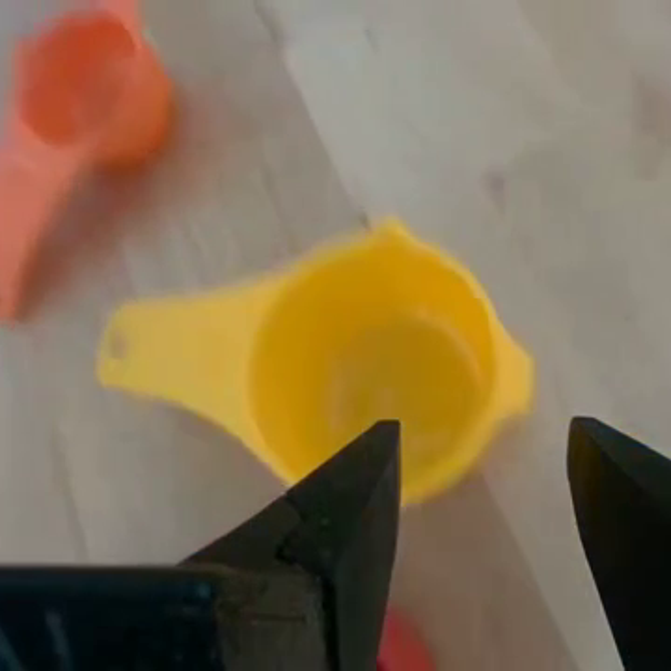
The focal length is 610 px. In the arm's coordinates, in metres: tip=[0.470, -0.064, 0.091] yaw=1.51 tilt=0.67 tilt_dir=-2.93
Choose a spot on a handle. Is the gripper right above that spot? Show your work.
Handle: at (34, 166)
Going straight down, the gripper lands at: (518, 477)
Gap right in the image ≈ -0.175 m
Gap up in the image ≈ 0.115 m
Image right, in the arm's axes = (cos(yaw), sin(yaw)) = (cos(1.51), sin(1.51)) = (0.061, 0.998)
Image up, in the arm's axes = (-sin(yaw), cos(yaw)) = (-0.998, 0.061)
Move = gap right * image right + gap up * image up = -0.175 * (0.061, 0.998) + 0.115 * (-0.998, 0.061) = (-0.125, -0.168) m
Goal = tip + move = (0.470, -0.064) + (-0.125, -0.168) = (0.345, -0.232) m
Length of the move = sqrt((-0.125)^2 + (-0.168)^2) = 0.209 m
Lined up (within 0.02 m)? 0.209 >= 0.02, so no
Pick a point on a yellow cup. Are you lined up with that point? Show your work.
Yellow cup: at (360, 338)
Going straight down, the gripper lands at: (518, 477)
Gap right in the image ≈ -0.052 m
Gap up in the image ≈ 0.047 m
Image right, in the arm's axes = (cos(yaw), sin(yaw)) = (cos(1.51), sin(1.51)) = (0.061, 0.998)
Image up, in the arm's axes = (-sin(yaw), cos(yaw)) = (-0.998, 0.061)
Move = gap right * image right + gap up * image up = -0.052 * (0.061, 0.998) + 0.047 * (-0.998, 0.061) = (-0.050, -0.049) m
Goal = tip + move = (0.470, -0.064) + (-0.050, -0.049) = (0.420, -0.113) m
Length of the move = sqrt((-0.050)^2 + (-0.049)^2) = 0.070 m
Lined up (within 0.02 m)? 0.070 >= 0.02, so no
